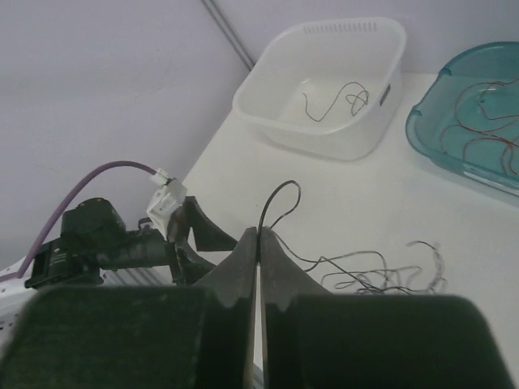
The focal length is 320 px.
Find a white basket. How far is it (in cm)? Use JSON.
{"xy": [316, 57], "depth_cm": 78.6}
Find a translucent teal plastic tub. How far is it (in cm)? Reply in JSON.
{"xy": [462, 126], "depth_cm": 59.1}
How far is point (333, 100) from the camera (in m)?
0.776
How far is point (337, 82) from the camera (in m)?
0.792
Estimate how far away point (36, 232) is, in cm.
76.2
